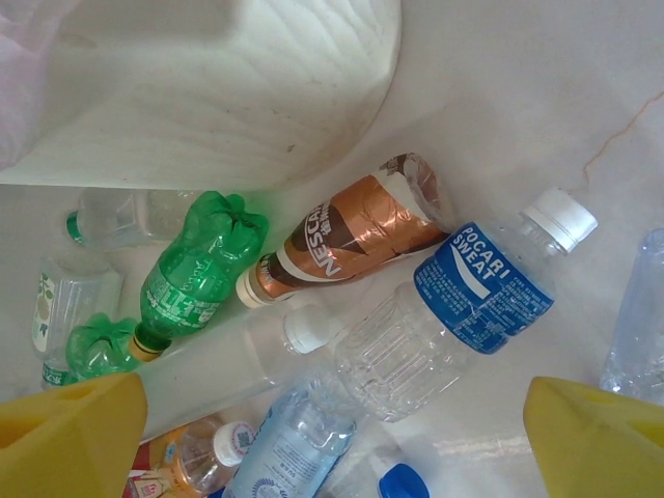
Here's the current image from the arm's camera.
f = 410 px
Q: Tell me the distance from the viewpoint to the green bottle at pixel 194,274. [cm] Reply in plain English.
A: From the look of it, the green bottle at pixel 194,274 is 29.6cm from the camera.
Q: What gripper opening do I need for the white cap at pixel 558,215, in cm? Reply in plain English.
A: Width-wise, the white cap at pixel 558,215 comes in at 2.0cm.
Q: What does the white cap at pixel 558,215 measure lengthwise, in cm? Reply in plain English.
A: The longest side of the white cap at pixel 558,215 is approximately 2.9cm.
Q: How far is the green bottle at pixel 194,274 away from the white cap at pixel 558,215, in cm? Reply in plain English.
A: The distance of the green bottle at pixel 194,274 from the white cap at pixel 558,215 is about 23.5cm.
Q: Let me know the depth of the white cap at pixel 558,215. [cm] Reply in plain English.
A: The distance from the camera to the white cap at pixel 558,215 is 20.1cm.
